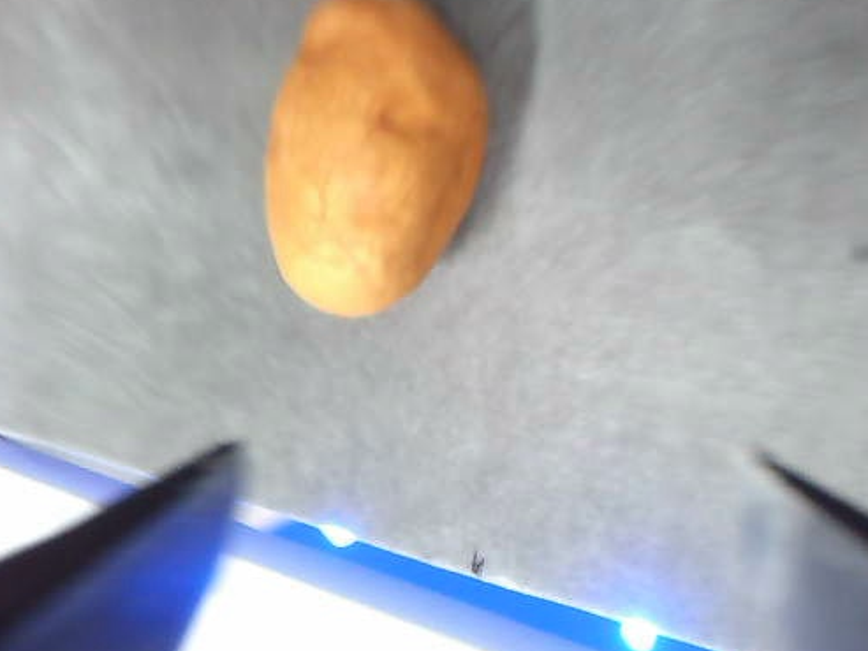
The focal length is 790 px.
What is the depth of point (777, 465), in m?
0.233
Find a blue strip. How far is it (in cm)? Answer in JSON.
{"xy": [460, 586], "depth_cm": 28.9}
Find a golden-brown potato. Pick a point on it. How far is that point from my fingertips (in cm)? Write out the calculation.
Where the fingertips would meet: pixel (500, 462), depth: about 13.4 cm
Golden-brown potato: pixel (377, 150), depth: about 21.2 cm
Ahead = object depth - fingertip depth = 21.2 - 13.4 = 7.8 cm
Right of the fingertips: about -3.3 cm
Down from the fingertips: about -6.8 cm
Distance = sqrt(ahead^2 + right^2 + down^2) = sqrt(7.8^2 + (-3.3)^2 + (-6.8)^2) = 10.9 cm
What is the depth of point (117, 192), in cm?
32.2
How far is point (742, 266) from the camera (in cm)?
22.7
